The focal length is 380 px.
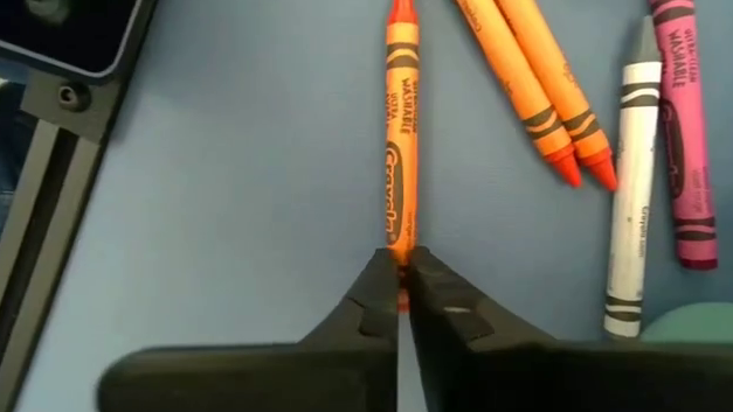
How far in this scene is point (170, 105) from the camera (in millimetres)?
113

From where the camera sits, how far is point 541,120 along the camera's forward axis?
0.103 m

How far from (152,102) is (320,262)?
7.0 cm

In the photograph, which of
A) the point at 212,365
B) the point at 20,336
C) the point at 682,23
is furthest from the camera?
the point at 20,336

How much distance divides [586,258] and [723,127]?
0.174 ft

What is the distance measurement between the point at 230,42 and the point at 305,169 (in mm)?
42

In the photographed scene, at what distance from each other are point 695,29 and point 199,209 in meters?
0.147

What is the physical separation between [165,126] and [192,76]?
0.017m

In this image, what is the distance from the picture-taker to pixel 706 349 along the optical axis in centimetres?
3.6

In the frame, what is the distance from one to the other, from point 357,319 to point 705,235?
10.5 centimetres

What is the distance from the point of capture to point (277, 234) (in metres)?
0.118

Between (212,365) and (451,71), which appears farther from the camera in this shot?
(451,71)

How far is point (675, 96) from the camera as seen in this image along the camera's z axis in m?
0.102

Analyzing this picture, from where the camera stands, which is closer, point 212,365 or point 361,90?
point 212,365

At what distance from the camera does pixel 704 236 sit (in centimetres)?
10.6

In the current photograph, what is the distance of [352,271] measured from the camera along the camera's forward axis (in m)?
0.119

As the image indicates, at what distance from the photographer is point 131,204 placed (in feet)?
0.386

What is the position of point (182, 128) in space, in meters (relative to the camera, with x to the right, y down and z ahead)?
(-0.055, -0.023, 0.114)

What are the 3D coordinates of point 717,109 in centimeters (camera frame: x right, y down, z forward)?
(10.1, -2.8, 10.9)

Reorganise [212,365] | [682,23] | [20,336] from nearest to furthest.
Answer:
1. [212,365]
2. [682,23]
3. [20,336]

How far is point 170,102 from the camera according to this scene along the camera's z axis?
11.3cm

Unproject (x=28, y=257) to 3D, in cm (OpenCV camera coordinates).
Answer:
(-10.7, 1.6, 12.0)
